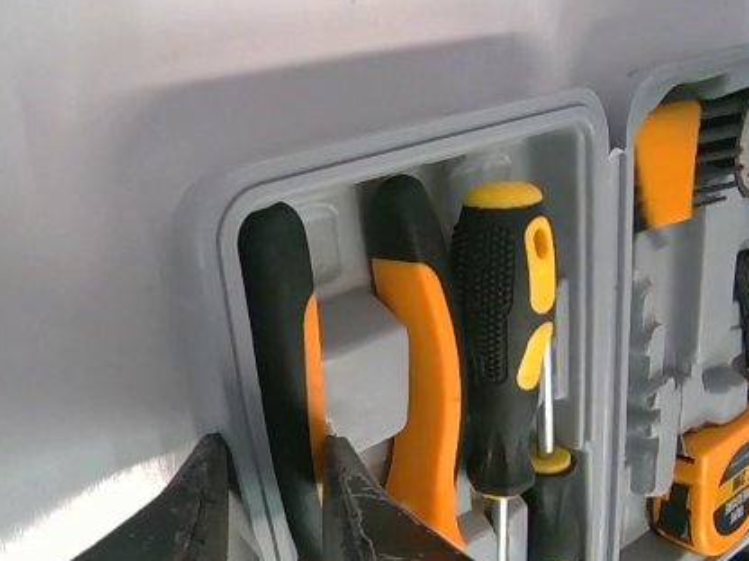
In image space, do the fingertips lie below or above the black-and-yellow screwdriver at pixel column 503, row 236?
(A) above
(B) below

B

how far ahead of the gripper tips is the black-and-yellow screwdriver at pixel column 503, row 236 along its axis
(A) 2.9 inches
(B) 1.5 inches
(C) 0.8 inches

B

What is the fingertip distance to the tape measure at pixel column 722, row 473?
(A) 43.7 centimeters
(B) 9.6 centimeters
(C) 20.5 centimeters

C

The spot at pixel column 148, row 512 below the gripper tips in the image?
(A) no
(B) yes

B

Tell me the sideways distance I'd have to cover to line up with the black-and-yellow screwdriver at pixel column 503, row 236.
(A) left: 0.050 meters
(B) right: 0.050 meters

B

